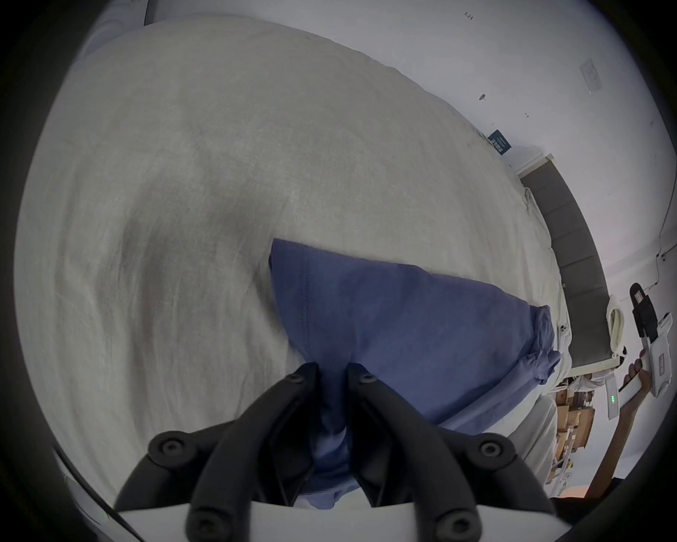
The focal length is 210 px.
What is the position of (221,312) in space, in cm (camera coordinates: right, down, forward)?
(-6.4, 2.2, 10.1)

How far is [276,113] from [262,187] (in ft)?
0.32

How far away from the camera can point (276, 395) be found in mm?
72

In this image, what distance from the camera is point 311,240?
0.454 feet

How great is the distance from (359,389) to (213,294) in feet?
0.29

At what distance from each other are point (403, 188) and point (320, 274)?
14.2 cm

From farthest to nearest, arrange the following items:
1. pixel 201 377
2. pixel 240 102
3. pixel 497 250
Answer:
pixel 497 250
pixel 240 102
pixel 201 377

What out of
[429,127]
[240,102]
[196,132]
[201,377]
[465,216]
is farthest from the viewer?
[429,127]

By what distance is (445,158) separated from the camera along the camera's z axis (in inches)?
12.08

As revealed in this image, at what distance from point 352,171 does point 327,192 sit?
0.141 ft

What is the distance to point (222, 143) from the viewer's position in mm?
127

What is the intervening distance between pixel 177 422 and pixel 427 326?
186mm

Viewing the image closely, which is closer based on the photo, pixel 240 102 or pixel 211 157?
pixel 211 157

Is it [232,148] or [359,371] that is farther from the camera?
[232,148]

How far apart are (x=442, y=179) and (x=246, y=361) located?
0.32 metres

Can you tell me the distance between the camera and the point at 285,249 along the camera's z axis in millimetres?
127

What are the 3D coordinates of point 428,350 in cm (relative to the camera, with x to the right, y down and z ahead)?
(7.6, 6.6, 15.6)

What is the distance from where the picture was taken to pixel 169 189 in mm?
101

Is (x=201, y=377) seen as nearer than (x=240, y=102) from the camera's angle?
Yes

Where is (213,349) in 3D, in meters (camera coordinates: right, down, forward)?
(-0.066, 0.042, 0.093)

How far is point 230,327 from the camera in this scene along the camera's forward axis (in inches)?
3.96

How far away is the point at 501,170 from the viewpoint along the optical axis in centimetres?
62.9

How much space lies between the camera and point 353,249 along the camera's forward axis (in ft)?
0.50
